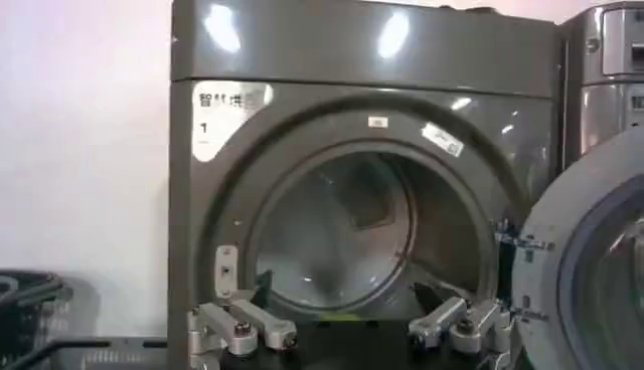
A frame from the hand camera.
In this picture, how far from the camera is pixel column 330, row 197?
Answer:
About 245 mm.
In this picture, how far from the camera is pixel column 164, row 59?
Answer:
About 319 mm.
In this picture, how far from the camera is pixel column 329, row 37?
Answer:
About 188 mm.
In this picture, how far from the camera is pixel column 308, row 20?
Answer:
About 185 mm.
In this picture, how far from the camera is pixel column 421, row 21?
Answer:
About 196 mm.
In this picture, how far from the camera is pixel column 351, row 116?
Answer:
About 195 mm.
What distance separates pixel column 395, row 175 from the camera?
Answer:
About 243 mm.
